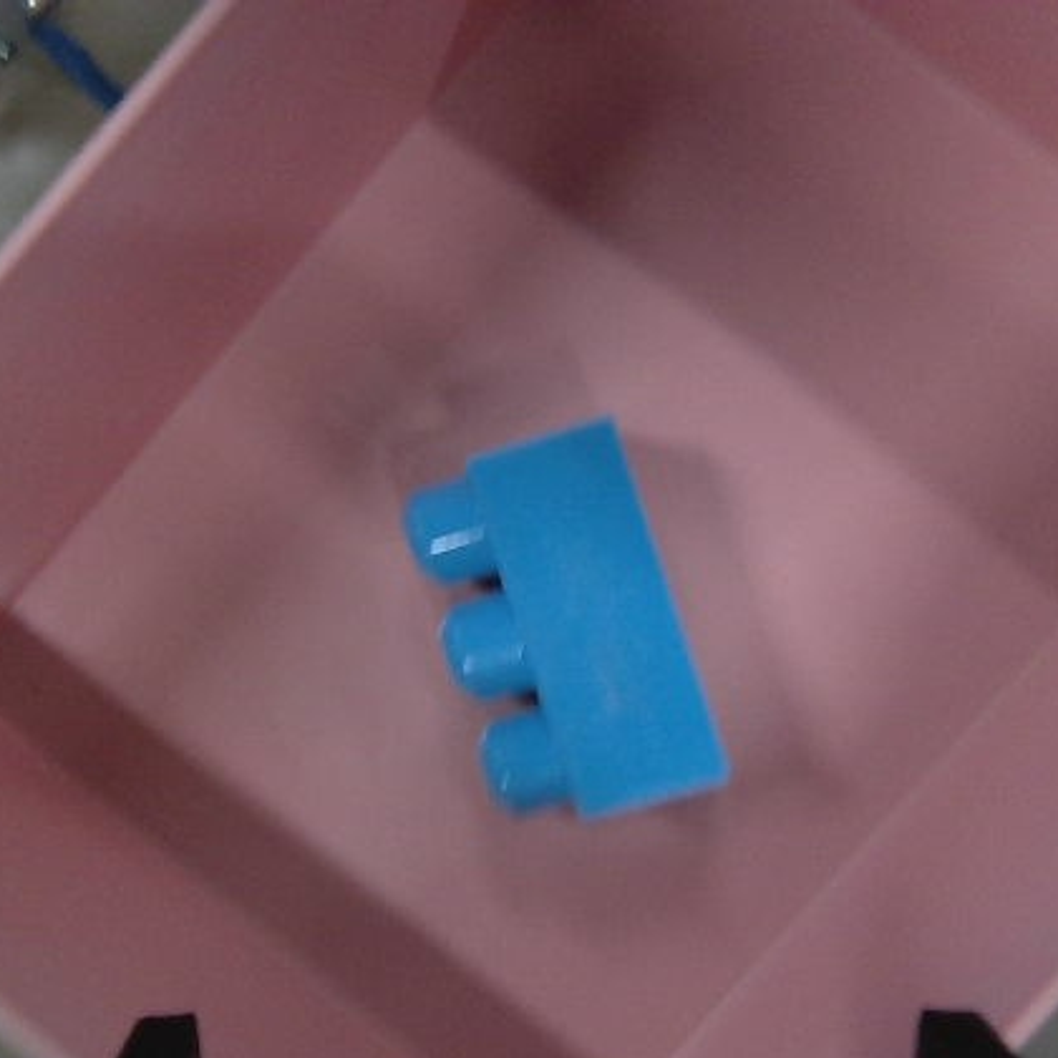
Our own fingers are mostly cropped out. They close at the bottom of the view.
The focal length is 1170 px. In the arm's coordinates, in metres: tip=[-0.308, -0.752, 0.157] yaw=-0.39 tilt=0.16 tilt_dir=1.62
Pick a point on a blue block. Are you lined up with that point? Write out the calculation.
Blue block: pixel (570, 623)
Spot straight below the gripper: (565, 839)
Error right in the picture ≈ 0.003 m
Error up in the picture ≈ 0.059 m
Picture right, in the arm's axes = (cos(yaw), sin(yaw)) = (cos(-0.39), sin(-0.39)) = (0.925, -0.380)
Picture up, in the arm's axes = (-sin(yaw), cos(yaw)) = (0.380, 0.925)
Move = error right · picture right + error up · picture up = 0.003 · (0.925, -0.380) + 0.059 · (0.380, 0.925) = (0.025, 0.053) m
Target = tip + move = (-0.308, -0.752) + (0.025, 0.053) = (-0.283, -0.699) m
Distance to move = √(0.025² + 0.053²) = 0.059 m
Lined up (within 0.02 m)? 0.059 ≥ 0.02, so no
